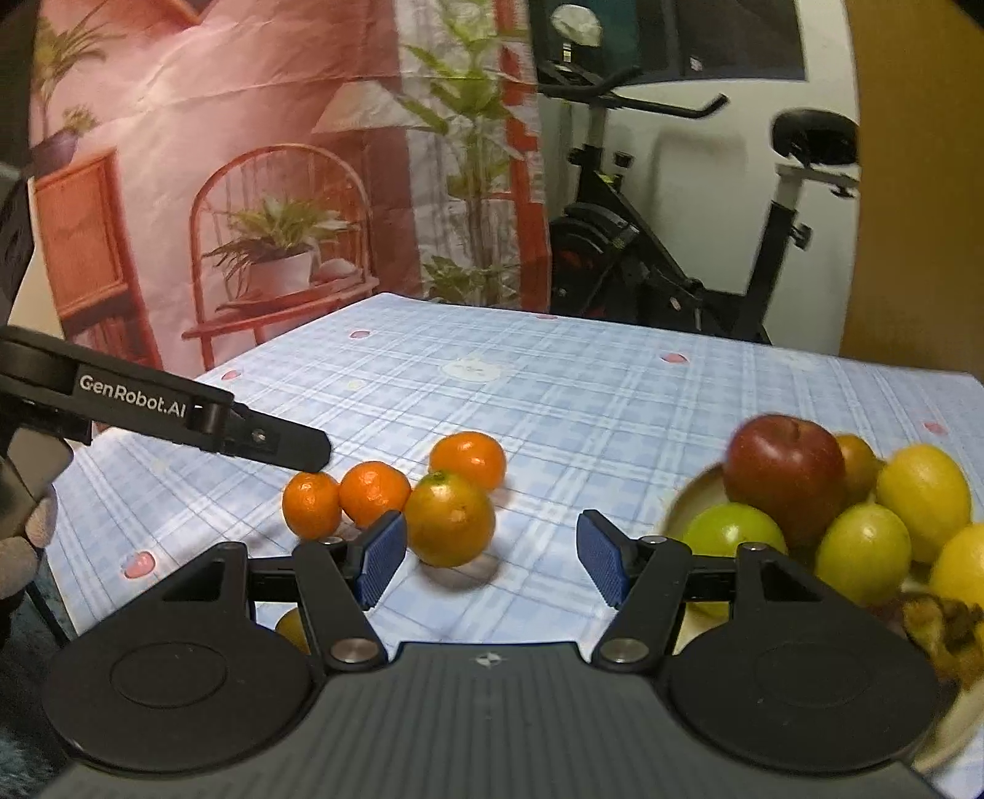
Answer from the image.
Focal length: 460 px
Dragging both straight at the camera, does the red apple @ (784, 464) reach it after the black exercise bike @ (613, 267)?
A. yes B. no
B. no
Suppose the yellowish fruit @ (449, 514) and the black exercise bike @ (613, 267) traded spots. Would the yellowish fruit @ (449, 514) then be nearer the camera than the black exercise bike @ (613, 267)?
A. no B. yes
A. no
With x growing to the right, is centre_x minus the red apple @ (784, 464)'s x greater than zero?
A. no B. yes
A. no
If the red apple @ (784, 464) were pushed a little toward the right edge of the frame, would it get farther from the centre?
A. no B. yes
B. yes
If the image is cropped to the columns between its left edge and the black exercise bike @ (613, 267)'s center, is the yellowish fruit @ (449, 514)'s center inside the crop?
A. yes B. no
A. yes
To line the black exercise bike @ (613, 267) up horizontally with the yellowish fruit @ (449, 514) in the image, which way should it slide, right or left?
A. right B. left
B. left
